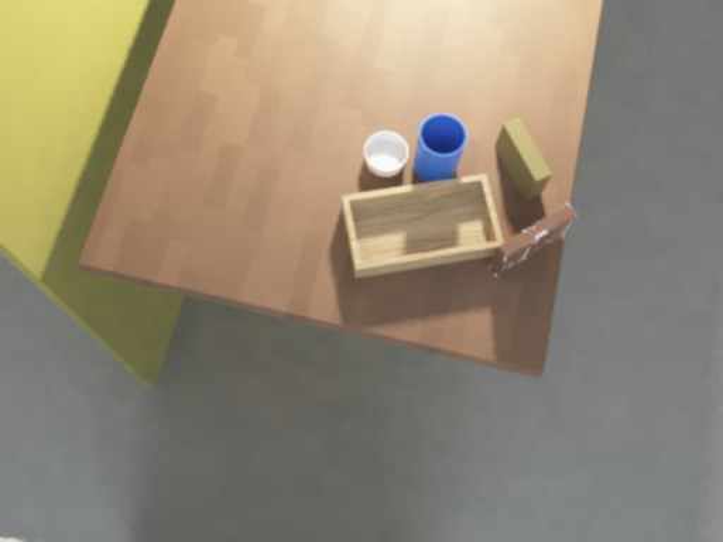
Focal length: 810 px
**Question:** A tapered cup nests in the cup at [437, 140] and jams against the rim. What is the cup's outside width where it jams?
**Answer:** 6 cm

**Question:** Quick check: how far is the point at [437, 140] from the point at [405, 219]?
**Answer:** 13 cm

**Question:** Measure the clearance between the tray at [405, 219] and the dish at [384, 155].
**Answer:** 3 cm

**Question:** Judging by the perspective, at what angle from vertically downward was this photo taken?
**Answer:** 19 deg

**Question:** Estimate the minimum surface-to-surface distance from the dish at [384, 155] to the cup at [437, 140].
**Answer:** 1 cm

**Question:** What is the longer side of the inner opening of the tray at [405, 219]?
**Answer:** 18 cm

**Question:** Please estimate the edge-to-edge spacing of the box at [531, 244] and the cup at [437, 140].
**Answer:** 13 cm

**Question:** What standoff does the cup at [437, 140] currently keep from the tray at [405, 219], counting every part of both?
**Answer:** 1 cm

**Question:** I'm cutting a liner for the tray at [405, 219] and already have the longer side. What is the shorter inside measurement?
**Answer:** 9 cm

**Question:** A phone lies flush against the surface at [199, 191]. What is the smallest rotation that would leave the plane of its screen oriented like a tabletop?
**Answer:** 0 deg

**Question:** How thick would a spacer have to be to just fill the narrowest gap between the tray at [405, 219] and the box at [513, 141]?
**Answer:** 4 cm

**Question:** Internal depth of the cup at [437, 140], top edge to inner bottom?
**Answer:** 8 cm

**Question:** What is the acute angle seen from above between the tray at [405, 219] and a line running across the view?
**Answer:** 10 deg

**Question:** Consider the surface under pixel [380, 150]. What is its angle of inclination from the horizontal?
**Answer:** 1 deg

